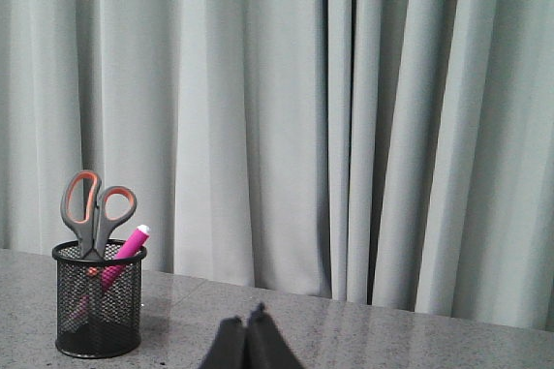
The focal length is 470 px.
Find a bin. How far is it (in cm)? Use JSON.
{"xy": [100, 301], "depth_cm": 45.3}
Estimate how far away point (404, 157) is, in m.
0.647
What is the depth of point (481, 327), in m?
0.602
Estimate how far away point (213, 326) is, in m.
0.546
